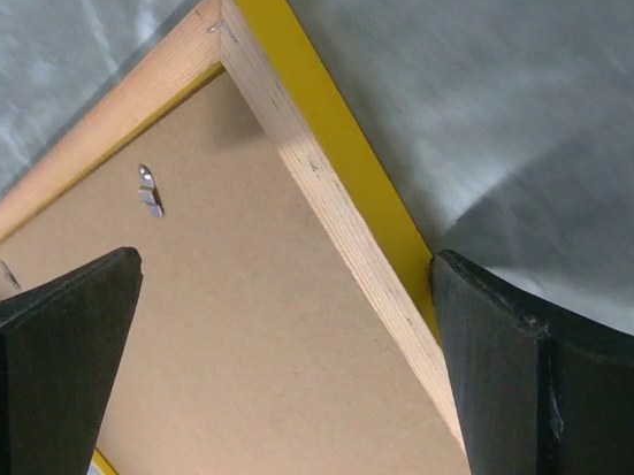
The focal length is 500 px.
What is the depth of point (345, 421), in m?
0.209
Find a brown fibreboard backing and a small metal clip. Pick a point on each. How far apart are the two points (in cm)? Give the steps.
Brown fibreboard backing: pixel (268, 388), depth ≈ 23.2 cm
Small metal clip: pixel (146, 182), depth ≈ 20.8 cm
Gap across the image ≈ 10.7 cm
Depth gap = 23.2 - 20.8 = 2.4 cm
Distance = √(gap across the image² + depth gap²) = √(10.7² + 2.4²) = 11.0 cm
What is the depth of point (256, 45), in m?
0.134
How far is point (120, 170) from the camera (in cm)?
21.6
